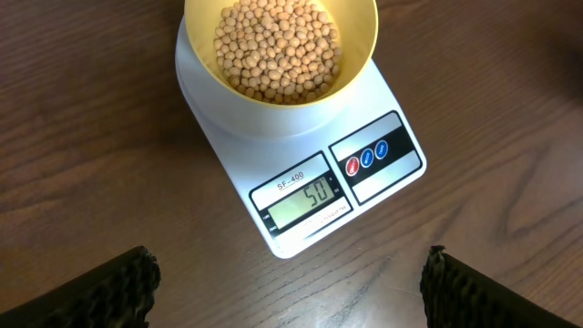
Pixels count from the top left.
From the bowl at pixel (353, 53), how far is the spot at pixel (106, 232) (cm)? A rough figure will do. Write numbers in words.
Twenty-three centimetres

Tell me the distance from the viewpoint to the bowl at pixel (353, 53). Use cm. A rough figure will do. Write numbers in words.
Twenty-one centimetres

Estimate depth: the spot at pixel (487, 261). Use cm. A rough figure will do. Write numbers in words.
Twenty-seven centimetres

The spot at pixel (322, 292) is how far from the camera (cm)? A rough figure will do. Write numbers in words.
Twenty-five centimetres

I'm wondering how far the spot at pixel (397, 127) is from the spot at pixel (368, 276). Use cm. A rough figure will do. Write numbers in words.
Thirteen centimetres

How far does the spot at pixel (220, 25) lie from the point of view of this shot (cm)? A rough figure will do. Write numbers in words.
Twenty-one centimetres

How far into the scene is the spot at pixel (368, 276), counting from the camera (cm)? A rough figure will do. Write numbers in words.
Twenty-five centimetres

